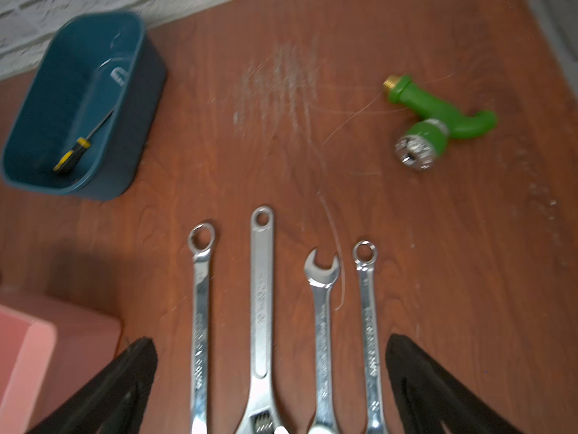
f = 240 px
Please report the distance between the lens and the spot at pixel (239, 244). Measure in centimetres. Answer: About 26.9 cm.
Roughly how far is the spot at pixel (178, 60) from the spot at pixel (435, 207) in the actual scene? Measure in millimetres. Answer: About 396 mm.
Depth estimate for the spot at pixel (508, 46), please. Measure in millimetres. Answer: About 282 mm.
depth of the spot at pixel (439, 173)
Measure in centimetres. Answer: About 25.7 cm.
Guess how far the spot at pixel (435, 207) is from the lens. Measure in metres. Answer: About 0.249 m.
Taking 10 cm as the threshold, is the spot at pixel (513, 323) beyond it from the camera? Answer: Yes.
